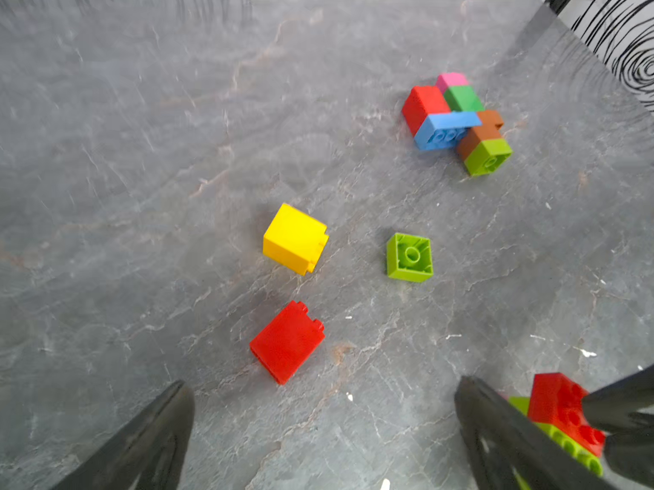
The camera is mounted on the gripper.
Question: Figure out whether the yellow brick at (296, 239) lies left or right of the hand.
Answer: left

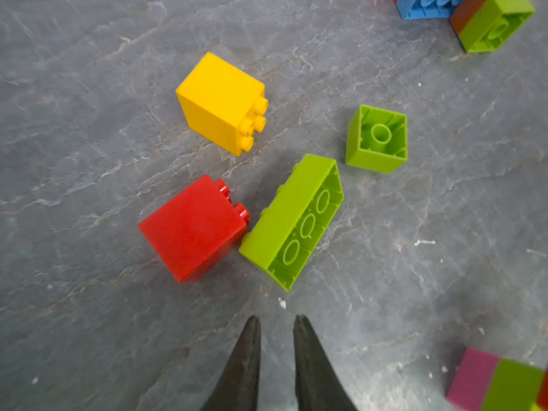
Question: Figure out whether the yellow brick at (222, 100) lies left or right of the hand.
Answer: left

